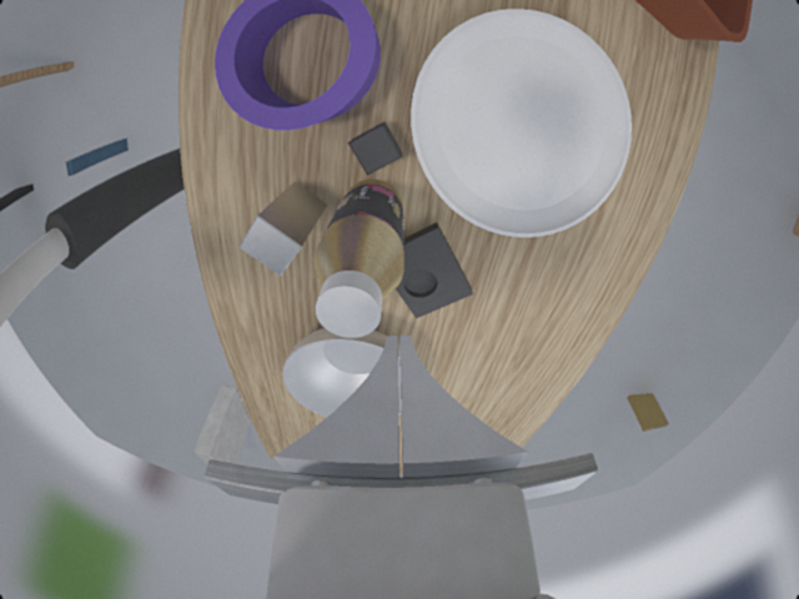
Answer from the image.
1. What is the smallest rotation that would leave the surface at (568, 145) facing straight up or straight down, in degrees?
0
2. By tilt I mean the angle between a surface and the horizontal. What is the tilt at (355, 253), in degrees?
65
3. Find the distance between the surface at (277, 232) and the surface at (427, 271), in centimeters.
14.5
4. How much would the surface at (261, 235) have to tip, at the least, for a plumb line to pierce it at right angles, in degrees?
0
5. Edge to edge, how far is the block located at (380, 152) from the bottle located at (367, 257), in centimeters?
0.9
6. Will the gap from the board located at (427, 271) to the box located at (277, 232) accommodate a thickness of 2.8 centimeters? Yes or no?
yes
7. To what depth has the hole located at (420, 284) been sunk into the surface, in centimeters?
0.8
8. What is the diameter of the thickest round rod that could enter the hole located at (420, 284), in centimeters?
3.1
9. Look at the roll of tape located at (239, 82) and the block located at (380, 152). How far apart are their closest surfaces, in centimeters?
2.1
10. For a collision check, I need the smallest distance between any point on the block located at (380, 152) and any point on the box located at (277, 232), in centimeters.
4.8
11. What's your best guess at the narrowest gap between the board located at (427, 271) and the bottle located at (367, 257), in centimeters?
1.1
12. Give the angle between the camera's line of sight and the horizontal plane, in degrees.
53
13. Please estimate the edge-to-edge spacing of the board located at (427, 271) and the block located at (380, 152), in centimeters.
6.7
